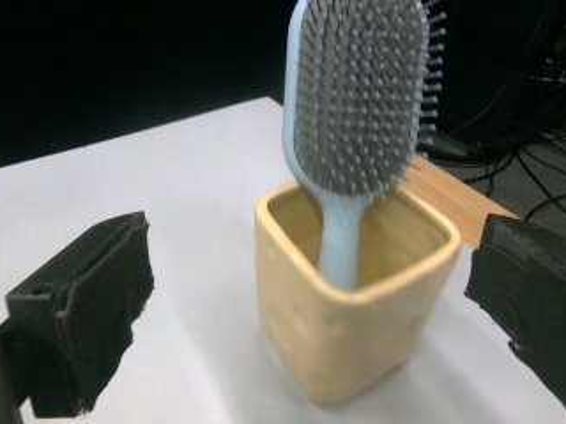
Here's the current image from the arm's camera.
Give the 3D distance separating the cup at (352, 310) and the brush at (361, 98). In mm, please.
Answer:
102
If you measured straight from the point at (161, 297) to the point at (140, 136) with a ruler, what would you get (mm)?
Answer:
246
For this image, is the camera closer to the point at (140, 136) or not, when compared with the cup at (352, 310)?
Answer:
No
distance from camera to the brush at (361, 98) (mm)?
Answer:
190
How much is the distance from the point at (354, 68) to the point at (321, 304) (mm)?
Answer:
112
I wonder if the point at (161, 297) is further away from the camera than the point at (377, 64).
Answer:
Yes
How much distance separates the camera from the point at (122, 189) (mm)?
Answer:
383
